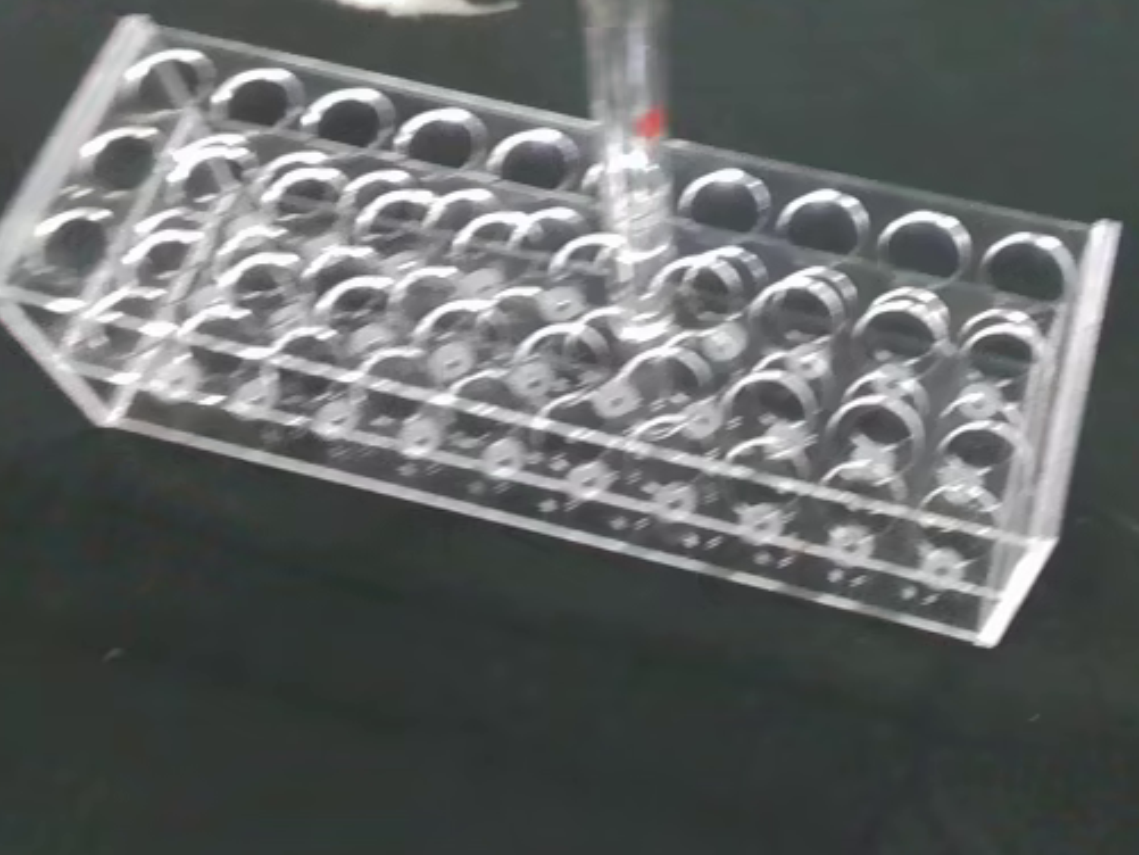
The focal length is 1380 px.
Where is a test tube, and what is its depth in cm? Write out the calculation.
Position in the image: (628, 92)
Edge pixels: (589, 79), (664, 79)
Span in the image = 664 - 589 = 75 px
Real span ≈ 1.6 cm
Distance = focal length × real span / span in the image = 1380 × 1.6 / 75 = 29.4 cm
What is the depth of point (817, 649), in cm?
35.5
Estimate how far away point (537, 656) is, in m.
0.355
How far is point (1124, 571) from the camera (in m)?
0.362
